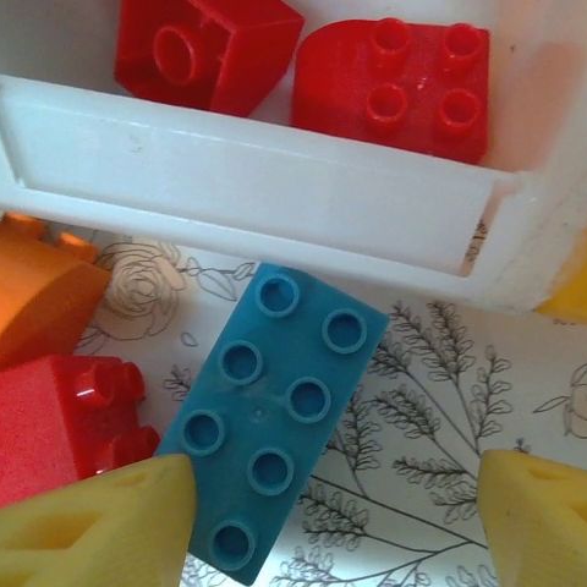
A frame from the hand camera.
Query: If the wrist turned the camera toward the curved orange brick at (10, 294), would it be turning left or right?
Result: Left.
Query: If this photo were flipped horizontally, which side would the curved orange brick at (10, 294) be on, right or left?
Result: Right.
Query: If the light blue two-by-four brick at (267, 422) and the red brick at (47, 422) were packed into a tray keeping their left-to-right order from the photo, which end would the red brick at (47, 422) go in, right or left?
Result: Left.
